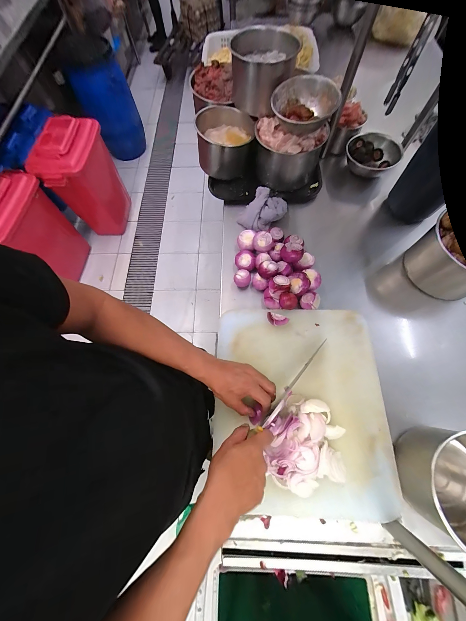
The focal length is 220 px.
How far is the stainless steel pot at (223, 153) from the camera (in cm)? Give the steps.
Edge pixels: (224, 105), (224, 180)
Physical size ≈ 23.1 cm
Size in pixels = 180 - 105 = 75 px
Depth = focal length · physical size / size in pixels = 220 · 23.1 / 75 = 67.8 cm
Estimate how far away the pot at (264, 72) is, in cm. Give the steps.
Edge pixels: (258, 25), (258, 118)
Physical size ≈ 24.9 cm
Size in pixels = 118 - 25 = 93 px
Depth = focal length · physical size / size in pixels = 220 · 24.9 / 93 = 58.9 cm
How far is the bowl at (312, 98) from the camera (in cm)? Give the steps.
Edge pixels: (270, 101), (341, 101)
Physical size ≈ 17.3 cm
Size in pixels = 341 - 270 = 71 px
Depth = focal length · physical size / size in pixels = 220 · 17.3 / 71 = 53.6 cm
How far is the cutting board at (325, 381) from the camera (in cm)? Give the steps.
Edge pixels: (308, 310), (308, 517)
Physical size ≈ 43.7 cm
Size in pixels = 517 - 310 = 207 px
Depth = focal length · physical size / size in pixels = 220 · 43.7 / 207 = 46.4 cm
